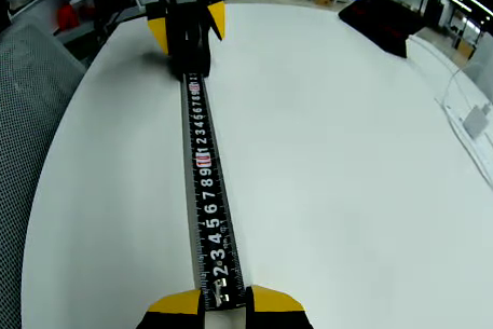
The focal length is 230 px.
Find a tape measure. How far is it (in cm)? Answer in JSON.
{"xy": [221, 285], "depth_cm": 11.7}
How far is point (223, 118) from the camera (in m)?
0.199
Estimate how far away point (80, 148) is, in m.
0.187
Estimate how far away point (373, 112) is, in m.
0.204
